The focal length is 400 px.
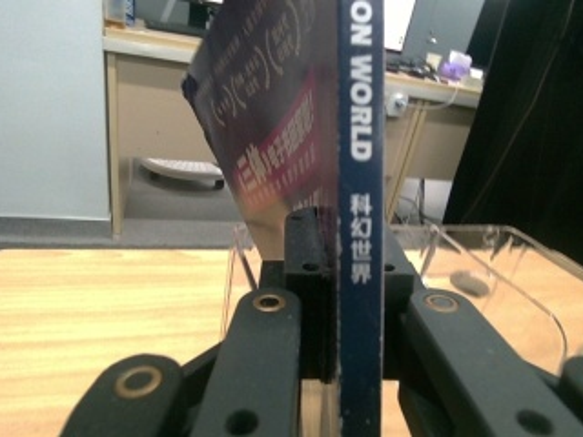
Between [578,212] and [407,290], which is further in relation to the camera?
[578,212]

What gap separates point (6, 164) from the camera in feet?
4.27

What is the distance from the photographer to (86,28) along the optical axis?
1182mm

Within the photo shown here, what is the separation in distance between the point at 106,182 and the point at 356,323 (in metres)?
1.52

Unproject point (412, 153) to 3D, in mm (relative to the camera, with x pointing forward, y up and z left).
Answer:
(1742, 285, -534)

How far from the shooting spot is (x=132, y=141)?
1.40 meters

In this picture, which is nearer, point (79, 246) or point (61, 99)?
point (61, 99)

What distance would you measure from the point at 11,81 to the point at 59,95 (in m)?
0.13

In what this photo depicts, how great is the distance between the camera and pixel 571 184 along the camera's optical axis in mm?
1479

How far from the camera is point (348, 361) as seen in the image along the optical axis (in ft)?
0.22

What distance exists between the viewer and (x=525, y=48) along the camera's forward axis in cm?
139.4

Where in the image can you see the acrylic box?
(487,264)

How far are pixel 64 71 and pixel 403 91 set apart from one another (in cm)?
120.2

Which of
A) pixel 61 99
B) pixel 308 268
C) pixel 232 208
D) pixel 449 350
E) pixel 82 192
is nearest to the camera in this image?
pixel 449 350

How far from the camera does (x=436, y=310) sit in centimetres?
7.2

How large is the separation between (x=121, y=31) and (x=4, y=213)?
753 mm

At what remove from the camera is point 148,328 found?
346mm

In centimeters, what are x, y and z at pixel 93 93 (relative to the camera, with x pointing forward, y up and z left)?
(127.3, 40.4, 63.9)
